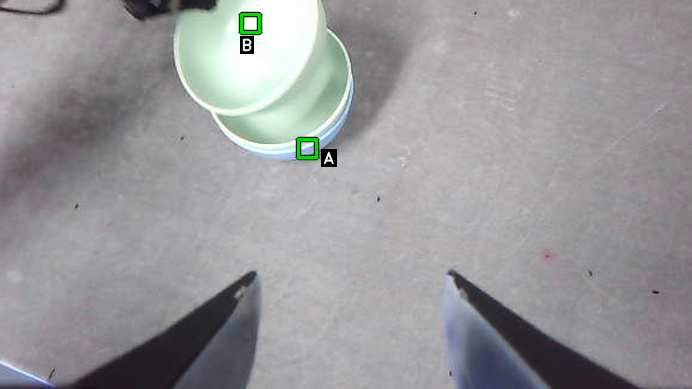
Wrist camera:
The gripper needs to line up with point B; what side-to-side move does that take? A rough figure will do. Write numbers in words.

Left: eight centimetres

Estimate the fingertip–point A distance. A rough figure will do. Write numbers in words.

Thirty-seven centimetres

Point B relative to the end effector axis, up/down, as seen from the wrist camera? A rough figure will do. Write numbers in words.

Up: three centimetres

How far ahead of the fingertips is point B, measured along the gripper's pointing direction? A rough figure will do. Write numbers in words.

Thirty-five centimetres

